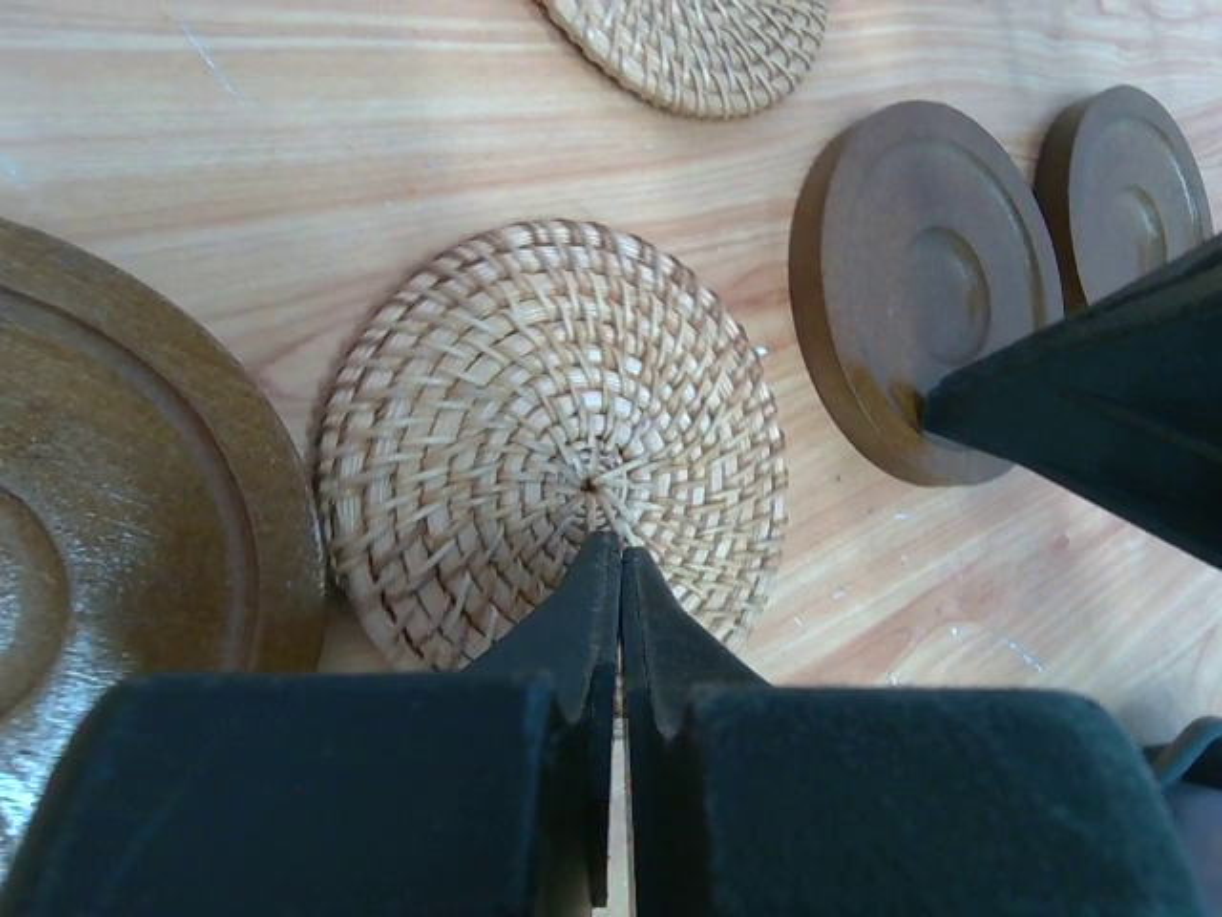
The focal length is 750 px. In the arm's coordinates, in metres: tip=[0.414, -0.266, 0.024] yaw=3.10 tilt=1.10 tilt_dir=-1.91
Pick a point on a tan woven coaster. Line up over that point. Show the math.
Tan woven coaster: pixel (554, 386)
Where the gripper would land: (605, 558)
Offset right in the picture ≈ -0.014 m
Offset up in the picture ≈ 0.033 m
Picture right, in the arm's axes = (cos(yaw), sin(yaw)) = (cos(3.10), sin(3.10)) = (-0.999, 0.042)
Picture up, in the arm's axes = (-sin(yaw), cos(yaw)) = (-0.042, -0.999)
Move = offset right × picture right + offset up × picture up = -0.014 × (-0.999, 0.042) + 0.033 × (-0.042, -0.999) = (0.013, -0.034) m
New position = tip + move = (0.414, -0.266) + (0.013, -0.034) = (0.427, -0.300) m
Distance to move = √(0.013² + (-0.034)²) = 0.036 m
Lined up before moving (within 0.02 m)? 0.036 ≥ 0.02, so no
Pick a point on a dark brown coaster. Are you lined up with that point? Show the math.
Dark brown coaster: pixel (1121, 195)
Where the gripper would land: (605, 558)
Offset right in the picture ≈ 0.205 m
Offset up in the picture ≈ 0.137 m
Picture right, in the arm's axes = (cos(yaw), sin(yaw)) = (cos(3.10), sin(3.10)) = (-0.999, 0.042)
Picture up, in the arm's axes = (-sin(yaw), cos(yaw)) = (-0.042, -0.999)
Move = offset right × picture right + offset up × picture up = 0.205 × (-0.999, 0.042) + 0.137 × (-0.042, -0.999) = (-0.211, -0.128) m
New position = tip + move = (0.414, -0.266) + (-0.211, -0.128) = (0.203, -0.394) m
Distance to move = √((-0.211)² + (-0.128)²) = 0.247 m
Lined up (within 0.02 m)? 0.247 ≥ 0.02, so no
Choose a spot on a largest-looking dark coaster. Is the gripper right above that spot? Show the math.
Largest-looking dark coaster: pixel (923, 266)
Where the gripper would land: (605, 558)
Offset right in the picture ≈ 0.096 m
Offset up in the picture ≈ 0.084 m
Picture right, in the arm's axes = (cos(yaw), sin(yaw)) = (cos(3.10), sin(3.10)) = (-0.999, 0.042)
Picture up, in the arm's axes = (-sin(yaw), cos(yaw)) = (-0.042, -0.999)
Move = offset right × picture right + offset up × picture up = 0.096 × (-0.999, 0.042) + 0.084 × (-0.042, -0.999) = (-0.099, -0.080) m
New position = tip + move = (0.414, -0.266) + (-0.099, -0.080) = (0.315, -0.346) m
Distance to move = √((-0.099)² + (-0.080)²) = 0.127 m
Lined up (within 0.02 m)? 0.127 ≥ 0.02, so no
